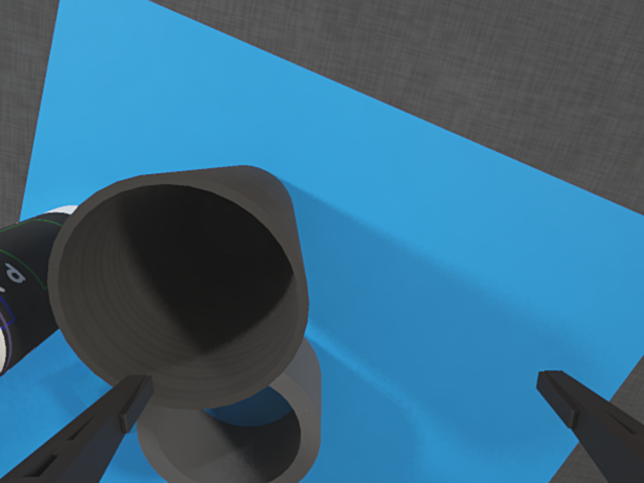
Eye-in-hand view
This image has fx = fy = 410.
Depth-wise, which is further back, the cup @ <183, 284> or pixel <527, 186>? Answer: Pixel <527, 186>
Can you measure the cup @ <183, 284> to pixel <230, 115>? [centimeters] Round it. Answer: Around 9 centimeters
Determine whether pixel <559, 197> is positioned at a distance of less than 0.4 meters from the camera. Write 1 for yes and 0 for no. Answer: 1
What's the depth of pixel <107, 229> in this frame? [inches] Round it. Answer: Around 5 inches
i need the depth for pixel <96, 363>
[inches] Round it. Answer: Around 5 inches
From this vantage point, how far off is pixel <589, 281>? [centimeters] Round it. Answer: Around 24 centimeters
